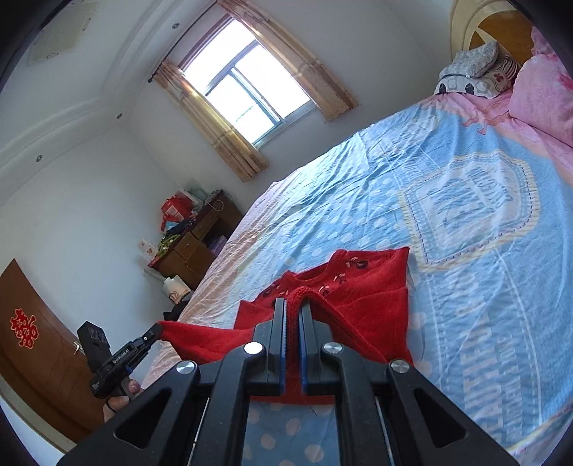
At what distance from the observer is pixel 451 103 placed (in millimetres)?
628

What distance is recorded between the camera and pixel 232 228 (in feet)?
8.458

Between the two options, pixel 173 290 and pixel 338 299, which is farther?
pixel 173 290

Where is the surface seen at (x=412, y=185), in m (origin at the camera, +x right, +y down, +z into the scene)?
(0.305, -0.151, 0.466)

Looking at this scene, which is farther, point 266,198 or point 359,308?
point 266,198

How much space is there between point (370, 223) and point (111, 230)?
2.521 meters

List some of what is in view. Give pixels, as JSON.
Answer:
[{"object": "brown door", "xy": [39, 358]}]

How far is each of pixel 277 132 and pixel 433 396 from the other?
241.4 cm

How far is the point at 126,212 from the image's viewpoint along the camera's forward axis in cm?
202.3

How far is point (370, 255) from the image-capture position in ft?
1.312

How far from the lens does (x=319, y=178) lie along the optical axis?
98.4cm

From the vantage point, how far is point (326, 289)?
412 millimetres

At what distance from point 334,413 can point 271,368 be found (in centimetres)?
23.4

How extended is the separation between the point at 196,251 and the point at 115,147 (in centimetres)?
197.6

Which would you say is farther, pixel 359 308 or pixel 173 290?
pixel 173 290

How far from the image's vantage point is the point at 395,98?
4.965ft

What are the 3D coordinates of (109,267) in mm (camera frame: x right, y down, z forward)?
(-1843, 215, 1689)

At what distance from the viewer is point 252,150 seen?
2205 mm
